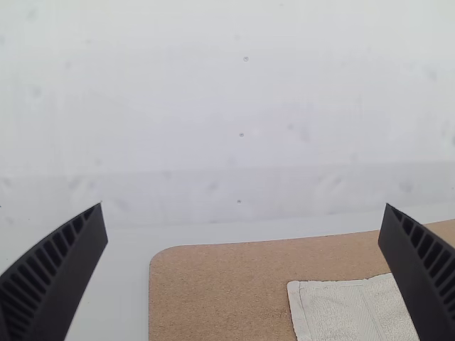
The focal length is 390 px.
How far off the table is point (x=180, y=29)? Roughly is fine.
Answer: 209 mm
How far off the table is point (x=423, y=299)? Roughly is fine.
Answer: 230 mm
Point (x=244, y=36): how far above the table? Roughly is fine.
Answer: 196 mm
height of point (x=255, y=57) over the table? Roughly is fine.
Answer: 156 mm
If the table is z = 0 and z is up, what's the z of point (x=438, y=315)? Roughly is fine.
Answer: 234 mm
